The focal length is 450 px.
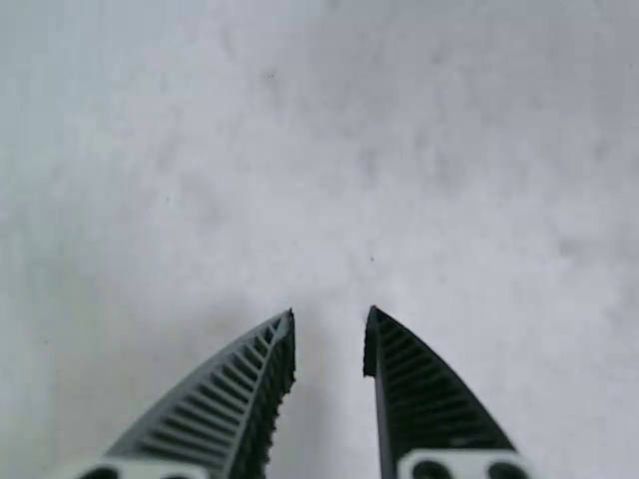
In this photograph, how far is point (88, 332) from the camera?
0.163 meters

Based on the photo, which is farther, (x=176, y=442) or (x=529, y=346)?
(x=529, y=346)

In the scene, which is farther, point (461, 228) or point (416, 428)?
point (461, 228)

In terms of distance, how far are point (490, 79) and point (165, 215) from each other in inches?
5.03

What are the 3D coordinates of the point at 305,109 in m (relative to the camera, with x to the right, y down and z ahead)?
(-0.002, -0.047, 0.169)

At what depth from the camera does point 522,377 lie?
0.144 meters

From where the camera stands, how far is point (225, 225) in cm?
16.4

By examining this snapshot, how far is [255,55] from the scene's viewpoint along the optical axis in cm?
17.6

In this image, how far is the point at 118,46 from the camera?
0.184m

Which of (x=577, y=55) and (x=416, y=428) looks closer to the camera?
(x=416, y=428)

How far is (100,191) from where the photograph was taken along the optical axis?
173mm

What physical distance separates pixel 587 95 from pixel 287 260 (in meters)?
0.119

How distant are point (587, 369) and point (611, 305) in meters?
0.022

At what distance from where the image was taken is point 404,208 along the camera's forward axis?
0.158 m

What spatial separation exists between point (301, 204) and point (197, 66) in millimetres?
70

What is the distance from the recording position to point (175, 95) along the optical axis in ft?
0.580

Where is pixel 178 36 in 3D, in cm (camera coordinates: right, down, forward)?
(-5.3, -7.9, 18.2)

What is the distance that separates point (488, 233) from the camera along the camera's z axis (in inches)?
6.03

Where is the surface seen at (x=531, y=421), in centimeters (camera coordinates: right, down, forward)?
(6.9, 5.8, 14.1)

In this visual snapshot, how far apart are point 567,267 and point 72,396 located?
0.174 metres

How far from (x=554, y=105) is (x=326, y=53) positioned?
0.273 ft
